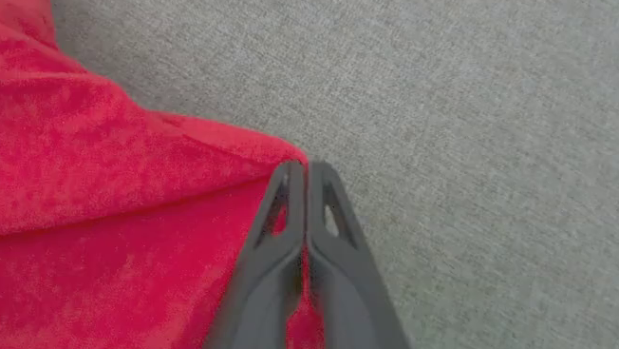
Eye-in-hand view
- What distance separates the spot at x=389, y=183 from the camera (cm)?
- In this image, the depth of the spot at x=389, y=183 is roughly 14.7 cm.
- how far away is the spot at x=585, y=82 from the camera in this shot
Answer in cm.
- From the lens, the spot at x=585, y=82 is about 15.7 cm away.
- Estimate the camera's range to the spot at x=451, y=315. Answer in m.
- Looking through the camera, the spot at x=451, y=315 is about 0.137 m away.
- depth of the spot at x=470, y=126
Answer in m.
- The depth of the spot at x=470, y=126 is 0.149 m.
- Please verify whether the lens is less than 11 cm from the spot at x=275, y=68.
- No
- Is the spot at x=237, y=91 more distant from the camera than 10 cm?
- Yes
